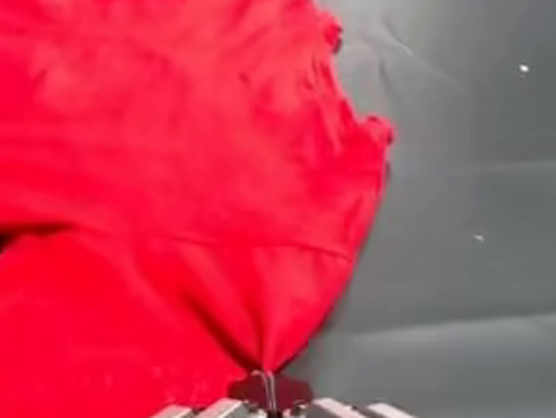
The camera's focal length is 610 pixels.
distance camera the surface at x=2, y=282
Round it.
Somewhere near 0.23 meters.
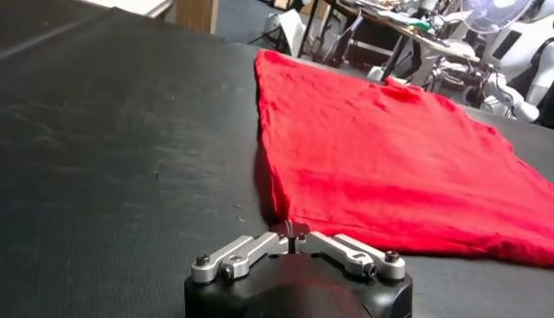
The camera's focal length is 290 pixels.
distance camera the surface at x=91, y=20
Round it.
Somewhere near 0.46 meters.
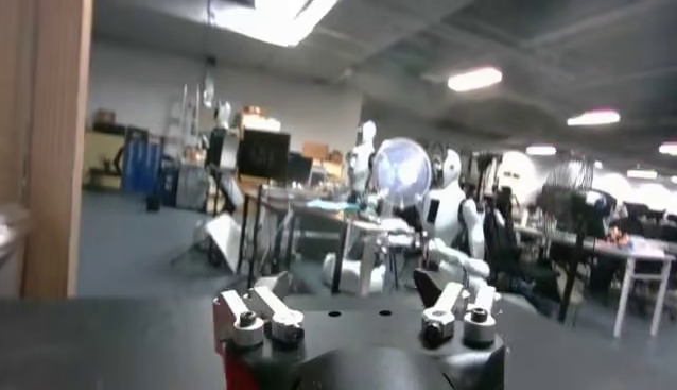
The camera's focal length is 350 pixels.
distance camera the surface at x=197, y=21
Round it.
Somewhere near 5.74 meters.
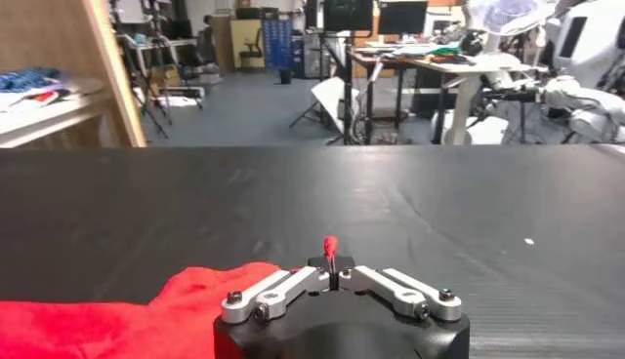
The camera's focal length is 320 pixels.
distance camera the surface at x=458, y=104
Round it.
Somewhere near 1.45 meters.
